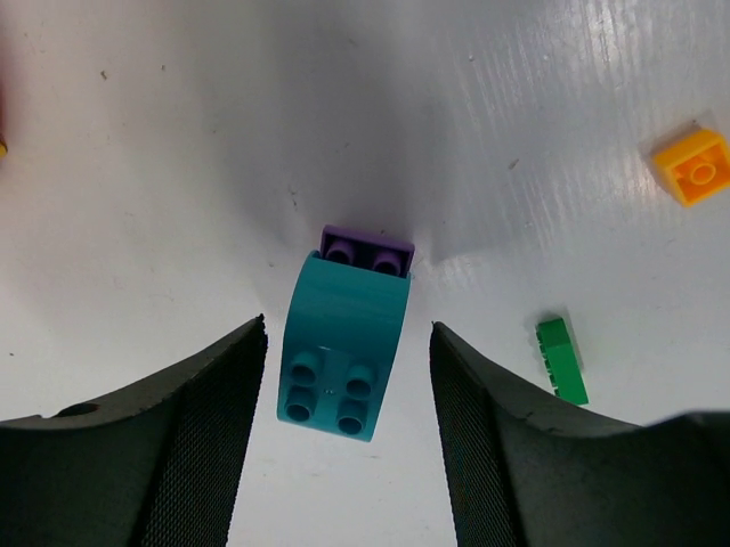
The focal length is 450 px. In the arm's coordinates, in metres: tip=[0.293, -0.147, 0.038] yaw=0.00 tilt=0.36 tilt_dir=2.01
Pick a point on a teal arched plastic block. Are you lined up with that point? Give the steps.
Teal arched plastic block: pixel (340, 342)
Where the gripper would land: (345, 329)
Offset right in the image ≈ 0.002 m
Offset up in the image ≈ 0.011 m (measured in the arm's xy plane; from this camera angle, the point appears below the landing spot)
Image right, in the arm's axes = (cos(yaw), sin(yaw)) = (cos(0.00), sin(0.00)) = (1.000, 0.000)
Image up, in the arm's axes = (-sin(yaw), cos(yaw)) = (0.000, 1.000)
Move = offset right × image right + offset up × image up = 0.002 × (1.000, 0.000) + 0.011 × (0.000, 1.000) = (0.002, 0.011) m
Goal = tip + move = (0.293, -0.147) + (0.002, 0.011) = (0.295, -0.136) m
Distance to move = √(0.002² + 0.011²) = 0.011 m
Lined up (within 0.02 m)? 0.011 < 0.02, so yes
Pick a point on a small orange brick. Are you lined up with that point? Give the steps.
Small orange brick: pixel (691, 165)
Where the gripper would land: (345, 329)
Offset right in the image ≈ 0.099 m
Offset up in the image ≈ 0.054 m
Image right, in the arm's axes = (cos(yaw), sin(yaw)) = (cos(0.00), sin(0.00)) = (1.000, 0.000)
Image up, in the arm's axes = (-sin(yaw), cos(yaw)) = (0.000, 1.000)
Move = offset right × image right + offset up × image up = 0.099 × (1.000, 0.000) + 0.054 × (0.000, 1.000) = (0.099, 0.054) m
Goal = tip + move = (0.293, -0.147) + (0.099, 0.054) = (0.392, -0.093) m
Distance to move = √(0.099² + 0.054²) = 0.113 m
Lined up (within 0.02 m)? 0.113 ≥ 0.02, so no
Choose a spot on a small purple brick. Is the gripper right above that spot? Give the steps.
Small purple brick: pixel (365, 248)
Where the gripper would land: (345, 329)
Offset right in the image ≈ 0.002 m
Offset up in the image ≈ 0.017 m
Image right, in the arm's axes = (cos(yaw), sin(yaw)) = (cos(0.00), sin(0.00)) = (1.000, 0.000)
Image up, in the arm's axes = (-sin(yaw), cos(yaw)) = (0.000, 1.000)
Move = offset right × image right + offset up × image up = 0.002 × (1.000, 0.000) + 0.017 × (0.000, 1.000) = (0.002, 0.017) m
Goal = tip + move = (0.293, -0.147) + (0.002, 0.017) = (0.295, -0.130) m
Distance to move = √(0.002² + 0.017²) = 0.017 m
Lined up (within 0.02 m)? 0.017 < 0.02, so yes
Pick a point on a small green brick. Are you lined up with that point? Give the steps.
Small green brick: pixel (561, 360)
Where the gripper would land: (345, 329)
Offset right in the image ≈ 0.079 m
Offset up in the image ≈ -0.023 m
Image right, in the arm's axes = (cos(yaw), sin(yaw)) = (cos(0.00), sin(0.00)) = (1.000, 0.000)
Image up, in the arm's axes = (-sin(yaw), cos(yaw)) = (0.000, 1.000)
Move = offset right × image right + offset up × image up = 0.079 × (1.000, 0.000) + (-0.023) × (0.000, 1.000) = (0.079, -0.023) m
Goal = tip + move = (0.293, -0.147) + (0.079, -0.023) = (0.372, -0.170) m
Distance to move = √(0.079² + (-0.023)²) = 0.082 m
Lined up (within 0.02 m)? 0.082 ≥ 0.02, so no
